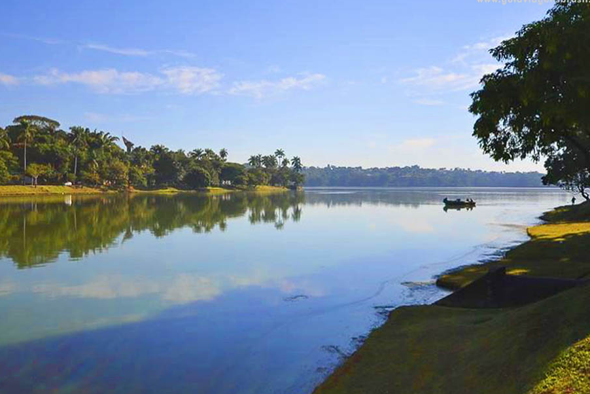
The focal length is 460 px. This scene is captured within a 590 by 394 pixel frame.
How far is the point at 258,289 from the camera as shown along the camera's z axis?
25.2 metres

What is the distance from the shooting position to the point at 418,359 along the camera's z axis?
42.6ft

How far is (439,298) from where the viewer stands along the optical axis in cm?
2329

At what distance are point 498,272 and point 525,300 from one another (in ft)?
4.55

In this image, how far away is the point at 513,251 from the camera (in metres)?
34.0

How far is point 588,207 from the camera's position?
6269 cm

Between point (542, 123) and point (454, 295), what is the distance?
25.7 feet

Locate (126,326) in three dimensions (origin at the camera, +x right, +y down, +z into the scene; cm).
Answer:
(-664, 510, 1796)

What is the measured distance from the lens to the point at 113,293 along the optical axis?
23012 mm

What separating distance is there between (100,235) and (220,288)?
2504cm

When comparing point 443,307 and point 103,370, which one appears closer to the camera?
point 103,370

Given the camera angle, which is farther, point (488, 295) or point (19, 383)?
point (488, 295)

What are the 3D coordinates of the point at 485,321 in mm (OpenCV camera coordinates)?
(6051, 3951, 15520)

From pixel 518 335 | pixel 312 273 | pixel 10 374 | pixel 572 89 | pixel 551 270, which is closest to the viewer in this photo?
pixel 518 335

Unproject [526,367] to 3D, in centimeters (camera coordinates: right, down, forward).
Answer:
(444, 328, 945)

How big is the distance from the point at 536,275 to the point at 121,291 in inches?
794

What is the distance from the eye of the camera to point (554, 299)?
42.5ft

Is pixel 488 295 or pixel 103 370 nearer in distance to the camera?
pixel 103 370

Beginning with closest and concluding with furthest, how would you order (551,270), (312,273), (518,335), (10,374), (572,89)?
(518,335)
(10,374)
(572,89)
(551,270)
(312,273)

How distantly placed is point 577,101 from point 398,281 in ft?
47.0

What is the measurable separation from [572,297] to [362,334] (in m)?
7.65

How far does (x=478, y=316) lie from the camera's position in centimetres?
1652

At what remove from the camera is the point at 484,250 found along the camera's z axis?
1541 inches
